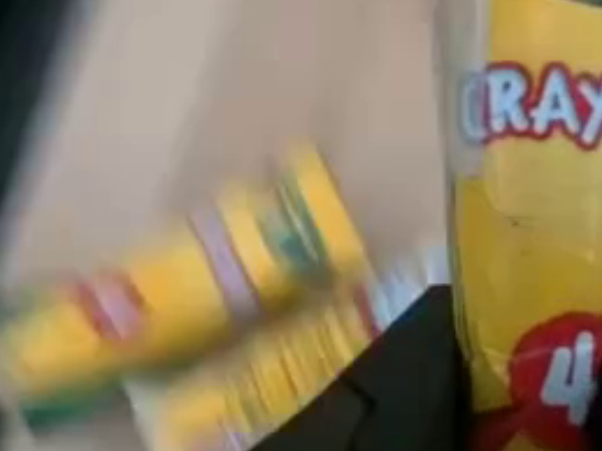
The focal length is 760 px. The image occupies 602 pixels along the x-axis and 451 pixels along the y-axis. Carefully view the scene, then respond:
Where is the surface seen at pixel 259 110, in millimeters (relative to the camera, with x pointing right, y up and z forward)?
(-12, 35, 228)

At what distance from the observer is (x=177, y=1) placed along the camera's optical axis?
0.247m

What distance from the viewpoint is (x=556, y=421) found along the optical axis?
72 mm

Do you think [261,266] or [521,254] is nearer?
[521,254]

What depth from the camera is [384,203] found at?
210 mm

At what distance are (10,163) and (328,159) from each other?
98 mm

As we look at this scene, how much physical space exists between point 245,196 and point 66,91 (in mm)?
85

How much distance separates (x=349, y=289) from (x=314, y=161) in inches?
1.39

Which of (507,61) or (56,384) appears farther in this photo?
(56,384)

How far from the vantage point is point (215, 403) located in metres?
0.181

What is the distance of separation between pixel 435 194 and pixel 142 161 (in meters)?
0.088

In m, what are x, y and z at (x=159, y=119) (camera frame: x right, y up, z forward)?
(-0.041, 0.032, 0.235)

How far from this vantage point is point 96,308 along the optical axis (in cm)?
19.3

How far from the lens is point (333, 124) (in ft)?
0.725

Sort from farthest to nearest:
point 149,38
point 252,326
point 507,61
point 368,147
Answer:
point 149,38
point 368,147
point 252,326
point 507,61

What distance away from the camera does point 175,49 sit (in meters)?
0.241

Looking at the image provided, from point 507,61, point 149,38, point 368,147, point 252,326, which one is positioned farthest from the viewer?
point 149,38

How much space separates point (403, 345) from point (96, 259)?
0.526ft

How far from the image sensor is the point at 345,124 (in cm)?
22.0

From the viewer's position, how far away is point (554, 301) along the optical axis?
0.069 m

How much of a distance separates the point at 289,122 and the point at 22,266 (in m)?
0.087

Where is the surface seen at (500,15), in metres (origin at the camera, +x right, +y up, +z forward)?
(0.018, 0.019, 0.065)
